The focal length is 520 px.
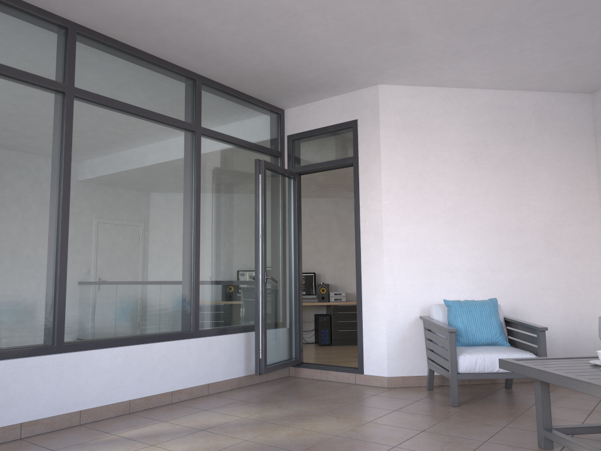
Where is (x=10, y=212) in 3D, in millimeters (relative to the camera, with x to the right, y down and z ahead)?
(-1898, -83, 3411)

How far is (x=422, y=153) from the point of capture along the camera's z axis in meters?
5.10

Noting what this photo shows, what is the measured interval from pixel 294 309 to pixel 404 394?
1464 millimetres

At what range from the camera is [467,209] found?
16.7ft

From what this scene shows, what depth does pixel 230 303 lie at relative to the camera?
495cm

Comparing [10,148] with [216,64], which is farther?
[216,64]

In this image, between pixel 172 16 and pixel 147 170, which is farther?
pixel 147 170

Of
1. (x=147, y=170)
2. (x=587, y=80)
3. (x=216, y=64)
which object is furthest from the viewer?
(x=587, y=80)

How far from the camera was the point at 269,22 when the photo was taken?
3892mm

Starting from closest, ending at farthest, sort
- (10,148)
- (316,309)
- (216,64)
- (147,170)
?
(10,148) → (147,170) → (216,64) → (316,309)

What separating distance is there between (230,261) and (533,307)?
2971 mm

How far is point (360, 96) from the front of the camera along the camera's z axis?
524cm

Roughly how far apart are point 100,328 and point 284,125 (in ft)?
9.84

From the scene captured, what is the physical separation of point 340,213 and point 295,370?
4.87m

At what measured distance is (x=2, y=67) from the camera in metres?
3.42

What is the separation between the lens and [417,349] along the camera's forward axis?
486cm

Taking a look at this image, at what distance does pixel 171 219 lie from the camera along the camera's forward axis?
4467 mm

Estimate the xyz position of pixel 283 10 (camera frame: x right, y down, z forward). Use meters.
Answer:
(-0.12, -1.54, 3.72)

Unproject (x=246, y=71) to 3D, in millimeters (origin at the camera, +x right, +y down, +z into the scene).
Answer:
(-498, -1412, 4771)

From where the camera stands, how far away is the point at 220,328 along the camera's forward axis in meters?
4.81

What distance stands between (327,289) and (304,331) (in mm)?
897

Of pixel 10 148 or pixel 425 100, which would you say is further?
pixel 425 100

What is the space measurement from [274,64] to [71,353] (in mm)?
2872
